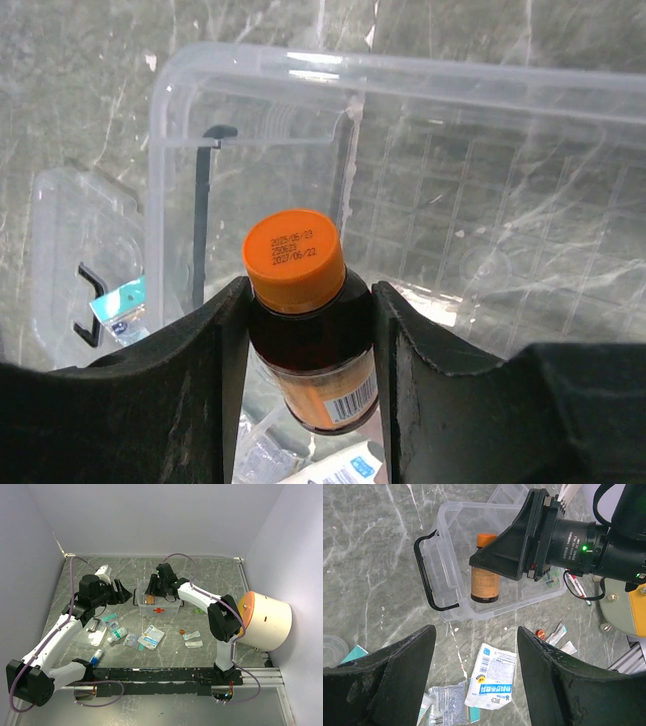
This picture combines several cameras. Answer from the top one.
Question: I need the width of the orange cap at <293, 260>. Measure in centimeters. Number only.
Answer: 2.6

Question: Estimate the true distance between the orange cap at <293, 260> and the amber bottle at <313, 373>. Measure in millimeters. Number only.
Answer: 39

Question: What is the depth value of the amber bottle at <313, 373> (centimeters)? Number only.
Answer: 12.4

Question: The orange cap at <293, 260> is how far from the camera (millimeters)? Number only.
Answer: 109

